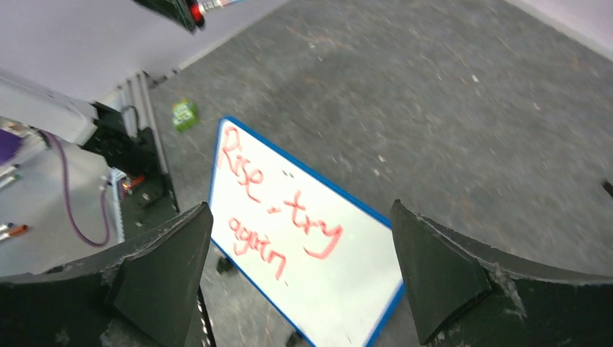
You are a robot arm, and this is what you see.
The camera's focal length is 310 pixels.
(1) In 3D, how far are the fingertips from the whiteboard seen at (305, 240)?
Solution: approx. 21.4 centimetres
